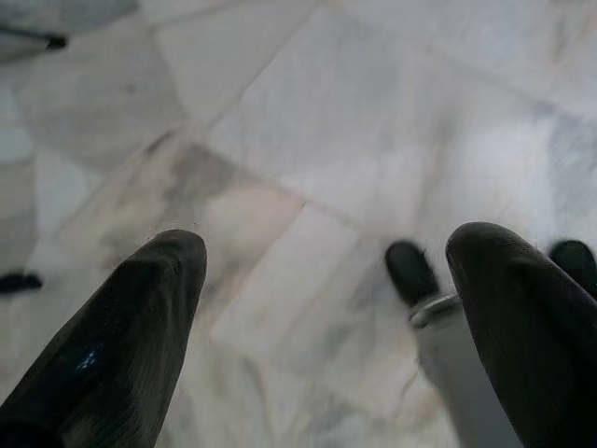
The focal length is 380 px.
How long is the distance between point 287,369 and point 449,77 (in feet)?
1.894

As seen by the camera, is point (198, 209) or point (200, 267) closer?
point (200, 267)

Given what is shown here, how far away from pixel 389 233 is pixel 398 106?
218 millimetres

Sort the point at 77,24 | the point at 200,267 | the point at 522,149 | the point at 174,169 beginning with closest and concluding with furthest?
the point at 200,267 < the point at 522,149 < the point at 174,169 < the point at 77,24

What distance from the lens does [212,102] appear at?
2.301 feet

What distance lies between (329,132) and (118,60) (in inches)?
19.35

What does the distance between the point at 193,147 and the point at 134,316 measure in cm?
68.8

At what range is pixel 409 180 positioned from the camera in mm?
648

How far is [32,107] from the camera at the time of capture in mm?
848

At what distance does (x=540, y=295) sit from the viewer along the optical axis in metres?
0.066

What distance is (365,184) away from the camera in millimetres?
657

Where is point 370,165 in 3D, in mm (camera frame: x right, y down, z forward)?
(120, -101, 656)

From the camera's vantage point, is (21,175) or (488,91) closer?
(488,91)

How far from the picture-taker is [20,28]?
2.795 feet

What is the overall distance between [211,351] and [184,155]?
369 mm

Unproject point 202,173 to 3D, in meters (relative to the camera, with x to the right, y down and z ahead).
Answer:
(-0.182, -0.095, 0.703)

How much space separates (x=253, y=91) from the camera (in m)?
0.686

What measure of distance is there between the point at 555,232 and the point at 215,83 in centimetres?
64.4

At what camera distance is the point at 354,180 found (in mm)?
660

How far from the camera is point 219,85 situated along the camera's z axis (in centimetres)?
69.9

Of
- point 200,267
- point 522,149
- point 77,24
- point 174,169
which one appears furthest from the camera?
point 77,24

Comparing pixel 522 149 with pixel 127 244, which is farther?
pixel 127 244

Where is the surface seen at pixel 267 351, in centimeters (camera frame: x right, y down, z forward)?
(-6.2, 22.9, 68.6)
